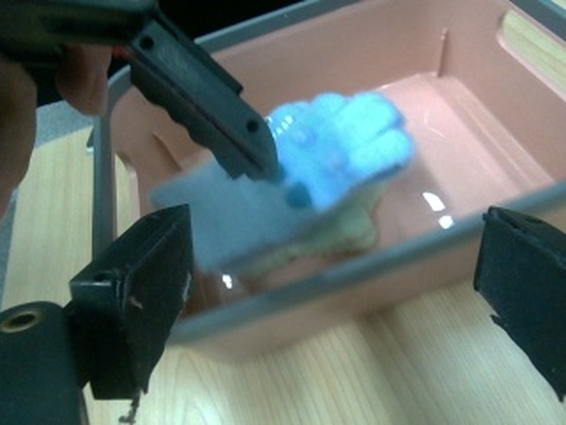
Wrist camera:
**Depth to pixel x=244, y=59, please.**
about 10.6in

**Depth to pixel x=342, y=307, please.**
about 7.4in

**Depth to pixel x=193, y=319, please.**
about 5.8in

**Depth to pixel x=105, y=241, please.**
about 7.2in

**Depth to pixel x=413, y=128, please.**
about 11.4in

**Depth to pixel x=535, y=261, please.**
about 2.8in

